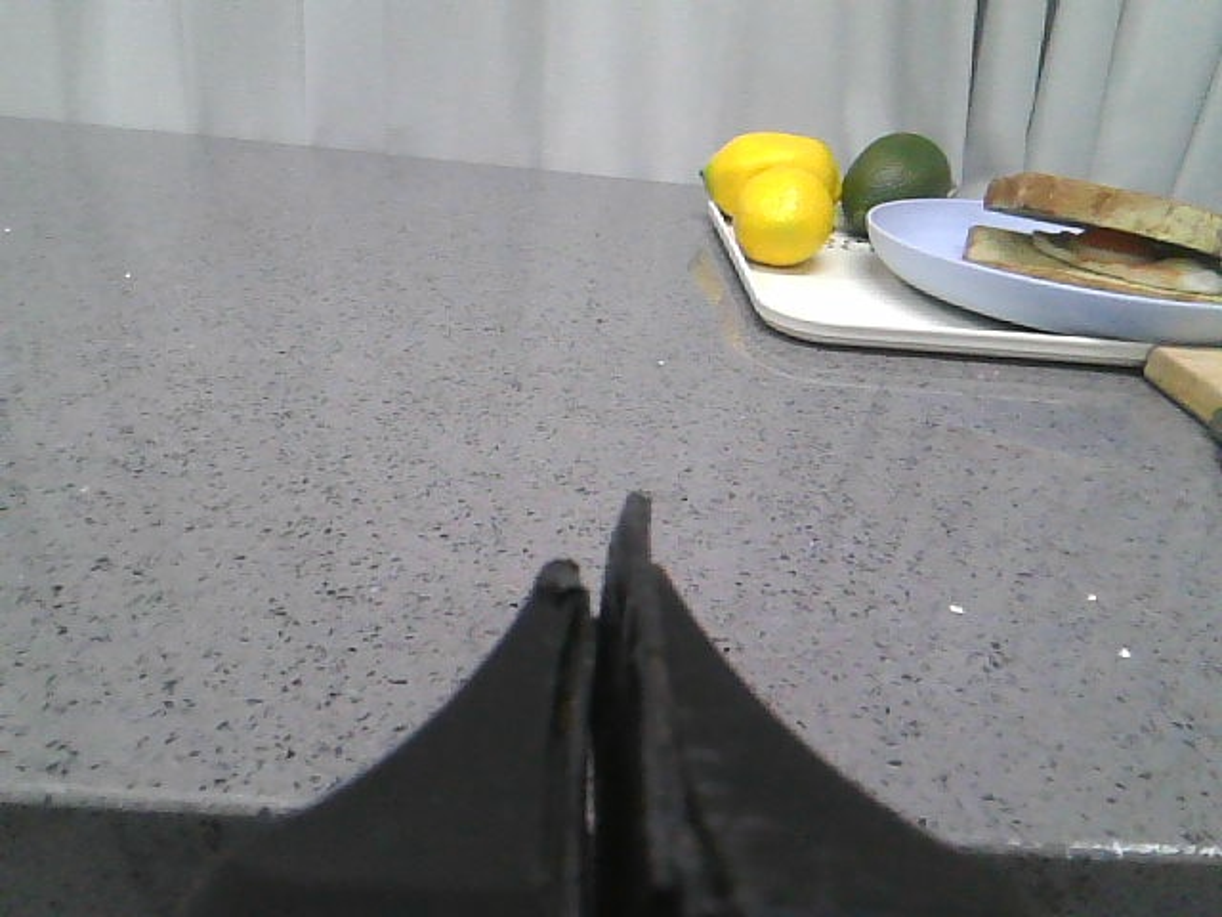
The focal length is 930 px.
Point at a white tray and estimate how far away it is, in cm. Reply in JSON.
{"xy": [842, 300], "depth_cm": 50.4}
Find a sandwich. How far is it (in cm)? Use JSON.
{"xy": [1135, 243], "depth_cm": 49.3}
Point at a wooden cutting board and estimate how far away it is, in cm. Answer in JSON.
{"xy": [1186, 373], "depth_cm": 41.3}
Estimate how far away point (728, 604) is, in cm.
25.5
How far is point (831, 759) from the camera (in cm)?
20.7
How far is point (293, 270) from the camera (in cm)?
47.7
